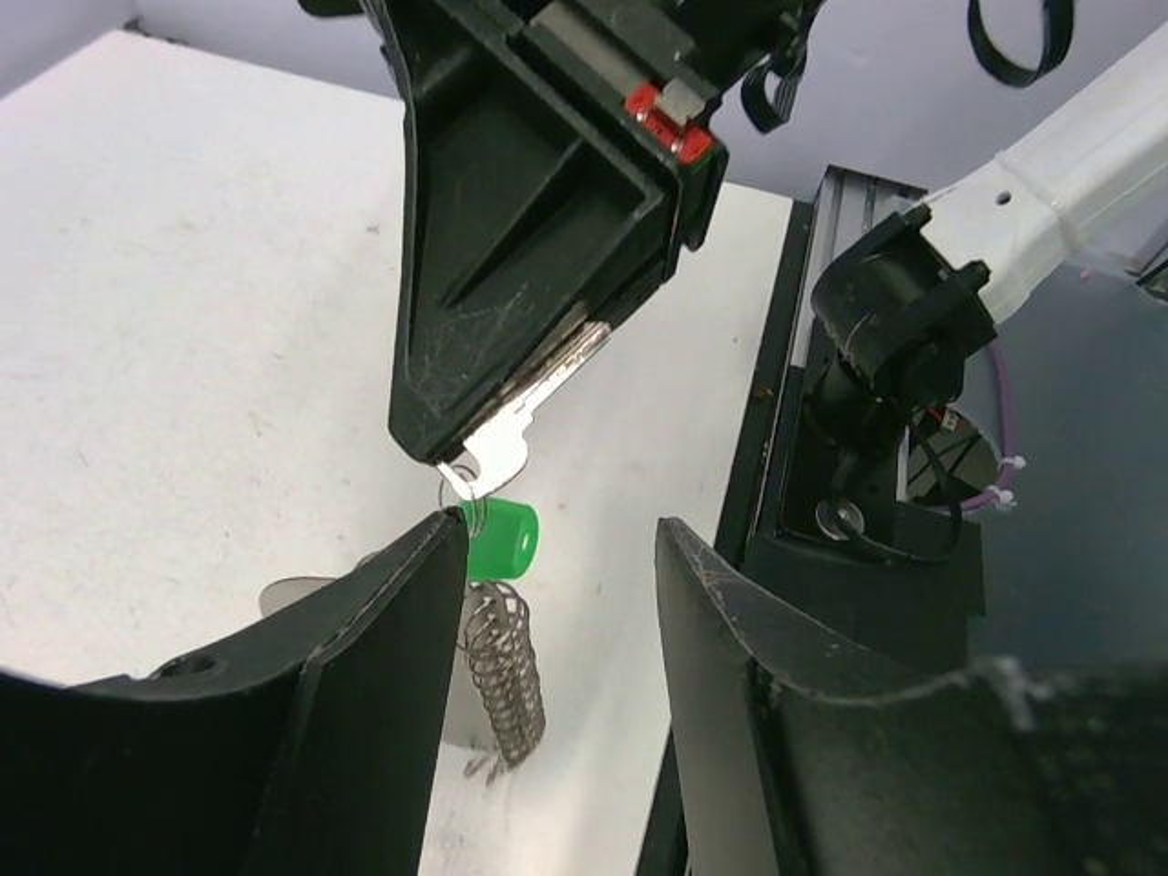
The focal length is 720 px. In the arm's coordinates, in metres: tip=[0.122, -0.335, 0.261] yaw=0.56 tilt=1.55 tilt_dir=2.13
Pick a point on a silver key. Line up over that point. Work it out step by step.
Silver key: at (530, 404)
Where the gripper would land: (524, 797)
Gap right in the image ≈ -0.007 m
Gap up in the image ≈ 0.035 m
Image right, in the arm's axes = (cos(yaw), sin(yaw)) = (cos(0.56), sin(0.56)) = (0.847, 0.531)
Image up, in the arm's axes = (-sin(yaw), cos(yaw)) = (-0.531, 0.847)
Move = gap right × image right + gap up × image up = -0.007 × (0.847, 0.531) + 0.035 × (-0.531, 0.847) = (-0.025, 0.026) m
Target = tip + move = (0.122, -0.335) + (-0.025, 0.026) = (0.097, -0.309) m
Length of the move = √((-0.025)² + 0.026²) = 0.036 m
Lined up to begin with (within 0.02 m)? 0.036 ≥ 0.02, so no
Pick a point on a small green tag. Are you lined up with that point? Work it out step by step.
Small green tag: at (500, 539)
Where the gripper would land: (524, 797)
Gap right in the image ≈ -0.013 m
Gap up in the image ≈ 0.014 m
Image right, in the arm's axes = (cos(yaw), sin(yaw)) = (cos(0.56), sin(0.56)) = (0.847, 0.531)
Image up, in the arm's axes = (-sin(yaw), cos(yaw)) = (-0.531, 0.847)
Move = gap right × image right + gap up × image up = -0.013 × (0.847, 0.531) + 0.014 × (-0.531, 0.847) = (-0.018, 0.005) m
Target = tip + move = (0.122, -0.335) + (-0.018, 0.005) = (0.104, -0.330) m
Length of the move = √((-0.018)² + 0.005²) = 0.019 m
Lined up (within 0.02 m)? 0.019 < 0.02, so yes
